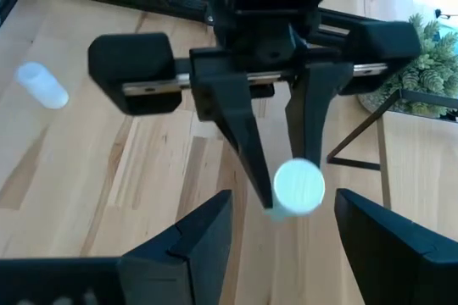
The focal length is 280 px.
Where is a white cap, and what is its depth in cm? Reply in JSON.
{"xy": [41, 84], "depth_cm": 33.2}
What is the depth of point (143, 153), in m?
0.373
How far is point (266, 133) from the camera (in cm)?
41.5
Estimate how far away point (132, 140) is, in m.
0.377
